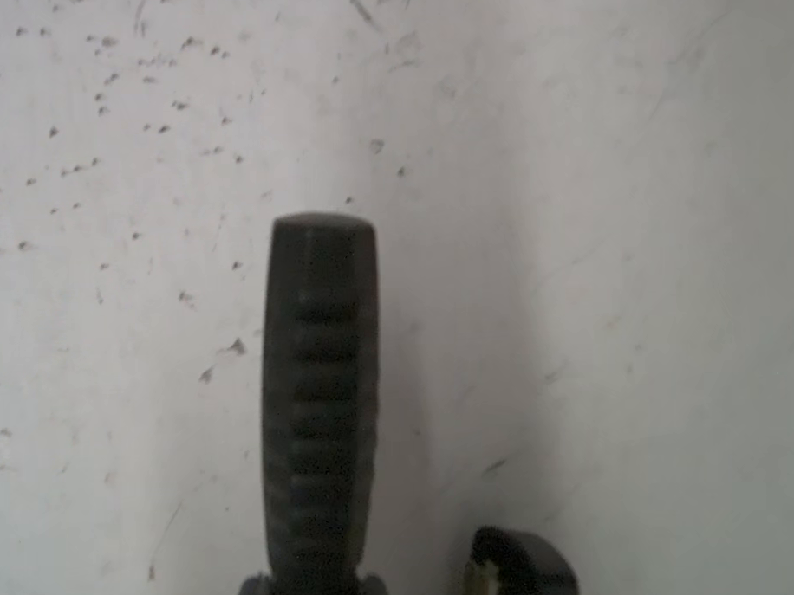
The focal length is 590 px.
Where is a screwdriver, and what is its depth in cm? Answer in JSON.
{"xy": [324, 261], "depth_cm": 7.3}
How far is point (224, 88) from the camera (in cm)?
14.1
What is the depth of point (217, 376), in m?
0.142
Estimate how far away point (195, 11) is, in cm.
13.9
